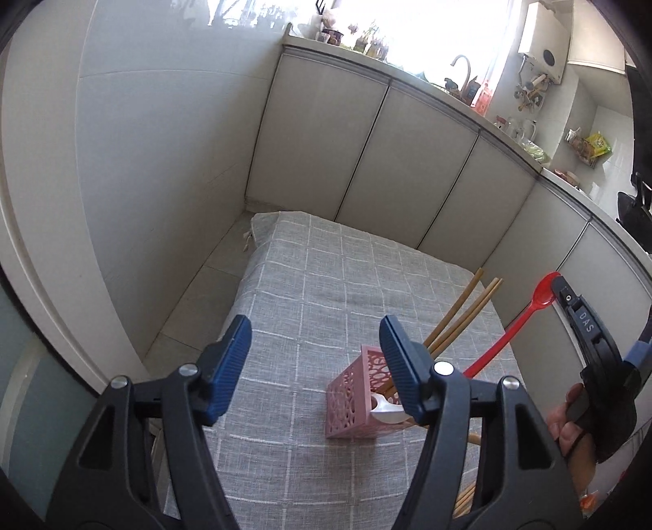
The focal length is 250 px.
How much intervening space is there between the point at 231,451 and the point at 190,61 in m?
0.515

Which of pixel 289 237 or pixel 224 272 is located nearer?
pixel 289 237

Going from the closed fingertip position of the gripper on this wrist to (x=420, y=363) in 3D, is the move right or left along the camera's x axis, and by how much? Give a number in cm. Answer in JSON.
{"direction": "right", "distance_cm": 3.6}

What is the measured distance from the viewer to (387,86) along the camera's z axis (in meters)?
0.664

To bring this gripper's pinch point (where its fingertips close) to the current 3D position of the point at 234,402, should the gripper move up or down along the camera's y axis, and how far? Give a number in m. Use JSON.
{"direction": "down", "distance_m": 0.109}

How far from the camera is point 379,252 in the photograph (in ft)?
1.706

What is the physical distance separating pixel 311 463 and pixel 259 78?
0.832m

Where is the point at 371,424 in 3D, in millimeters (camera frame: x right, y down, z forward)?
(41, 122, 153)

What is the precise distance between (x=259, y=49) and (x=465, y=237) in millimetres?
1034

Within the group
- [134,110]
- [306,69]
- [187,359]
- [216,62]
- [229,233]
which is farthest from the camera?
[229,233]

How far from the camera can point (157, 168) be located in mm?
334

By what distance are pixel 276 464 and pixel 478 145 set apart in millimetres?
1051

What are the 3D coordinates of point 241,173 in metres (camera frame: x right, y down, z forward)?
(-0.255, -0.290, 0.797)

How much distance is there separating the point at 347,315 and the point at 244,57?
1.937 feet

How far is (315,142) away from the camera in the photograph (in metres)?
0.809

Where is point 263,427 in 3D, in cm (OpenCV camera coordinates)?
(-5.1, 16.6, 20.3)

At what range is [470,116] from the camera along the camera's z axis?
654 millimetres

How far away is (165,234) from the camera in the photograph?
44.4 cm

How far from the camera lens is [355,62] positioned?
61.2 cm

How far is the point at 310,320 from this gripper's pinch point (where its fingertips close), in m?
0.209

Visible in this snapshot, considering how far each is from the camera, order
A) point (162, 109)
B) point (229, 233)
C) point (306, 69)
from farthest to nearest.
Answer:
point (229, 233)
point (306, 69)
point (162, 109)

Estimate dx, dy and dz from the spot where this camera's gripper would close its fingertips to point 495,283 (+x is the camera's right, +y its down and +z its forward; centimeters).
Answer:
(16.9, -1.1, 6.0)

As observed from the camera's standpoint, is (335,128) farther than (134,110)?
Yes

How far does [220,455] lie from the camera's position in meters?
0.165

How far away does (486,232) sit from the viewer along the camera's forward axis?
92.4 cm

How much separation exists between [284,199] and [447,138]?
2.179 ft

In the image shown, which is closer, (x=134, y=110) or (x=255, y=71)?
(x=134, y=110)
